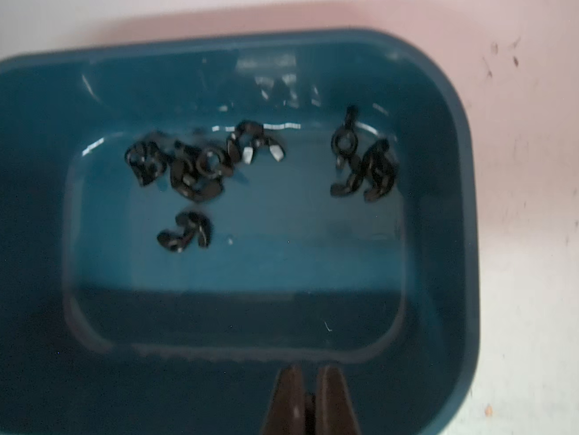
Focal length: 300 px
<question>Could you estimate how far the spot at pixel column 270, row 377 is from the camera?
[A] 18.1 centimeters
[B] 10.6 centimeters</question>
<answer>[A] 18.1 centimeters</answer>
<question>Say the depth of the spot at pixel column 205, row 366.
[A] 38.2 centimeters
[B] 19.5 centimeters</question>
<answer>[B] 19.5 centimeters</answer>
<question>Has the spot at pixel column 222, row 281 got more than 8.7 centimeters of space between it and the camera?
[A] Yes
[B] No</question>
<answer>[A] Yes</answer>
<question>Could you work out the distance between the spot at pixel column 489, row 421 and the spot at pixel column 272, row 190?
[A] 18.3 centimeters
[B] 10.2 centimeters
[C] 5.7 centimeters
[D] 3.2 centimeters</question>
<answer>[A] 18.3 centimeters</answer>
<question>Tell me how far into the scene the spot at pixel column 520, row 98 sits, measured from the camera.
[A] 119.8 centimeters
[B] 62.5 centimeters
[C] 17.0 centimeters
[D] 32.6 centimeters</question>
<answer>[C] 17.0 centimeters</answer>
<question>Based on this photo, what's the distance between the spot at pixel column 205, row 366 and the spot at pixel column 520, row 98?
[A] 25.1 centimeters
[B] 12.5 centimeters</question>
<answer>[A] 25.1 centimeters</answer>
<question>please estimate depth for the spot at pixel column 272, row 190
[A] 19.4 centimeters
[B] 35.5 centimeters</question>
<answer>[A] 19.4 centimeters</answer>
<question>Depth estimate for the spot at pixel column 388, row 253, please.
[A] 11.0 centimeters
[B] 17.9 centimeters</question>
<answer>[B] 17.9 centimeters</answer>
